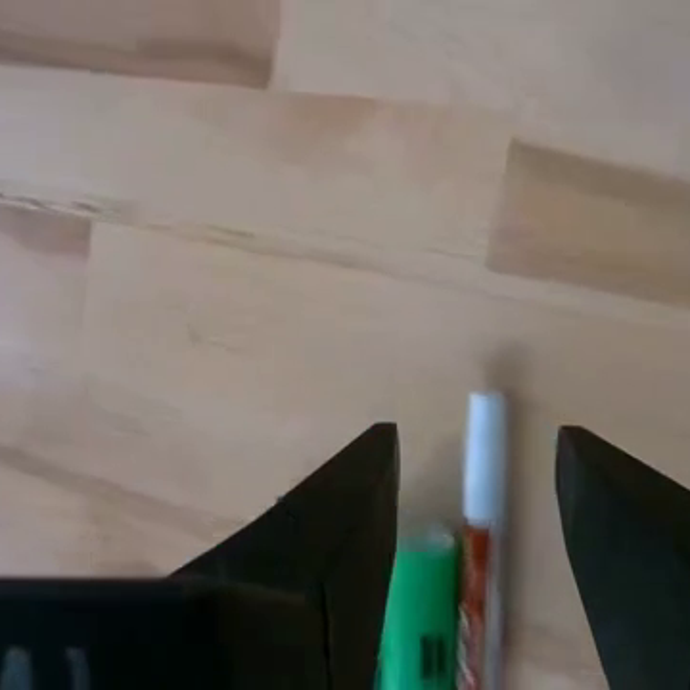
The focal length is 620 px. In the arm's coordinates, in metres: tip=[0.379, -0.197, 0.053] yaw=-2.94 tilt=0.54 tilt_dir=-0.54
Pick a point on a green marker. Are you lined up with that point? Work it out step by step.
Green marker: pixel (420, 606)
Going straight down, the gripper lands at: (550, 429)
Gap right in the picture ≈ -0.028 m
Gap up in the picture ≈ -0.043 m
Picture right, in the arm's axes = (cos(yaw), sin(yaw)) = (cos(-2.94), sin(-2.94)) = (-0.980, -0.200)
Picture up, in the arm's axes = (-sin(yaw), cos(yaw)) = (0.200, -0.980)
Move = gap right * picture right + gap up * picture up = -0.028 * (-0.980, -0.200) + (-0.043) * (0.200, -0.980) = (0.019, 0.048) m
Goal = tip + move = (0.379, -0.197) + (0.019, 0.048) = (0.398, -0.149) m
Distance to move = sqrt(0.019^2 + 0.048^2) = 0.052 m
Lined up (within 0.02 m)? 0.052 >= 0.02, so no
